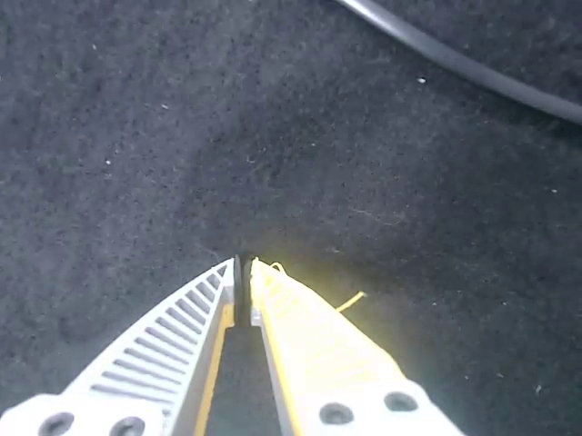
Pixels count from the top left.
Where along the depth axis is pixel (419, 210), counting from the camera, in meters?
Around 0.113 m
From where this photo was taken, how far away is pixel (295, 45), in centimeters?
Around 10.8 cm
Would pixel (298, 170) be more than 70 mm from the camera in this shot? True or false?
True
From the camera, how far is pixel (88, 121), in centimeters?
Around 11.4 cm
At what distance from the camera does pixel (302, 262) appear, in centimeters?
Around 11.8 cm
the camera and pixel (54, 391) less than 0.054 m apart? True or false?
False
